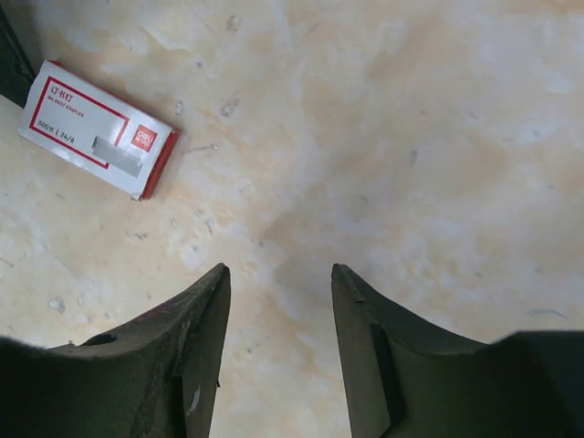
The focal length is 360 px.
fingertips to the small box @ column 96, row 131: 11.2 centimeters
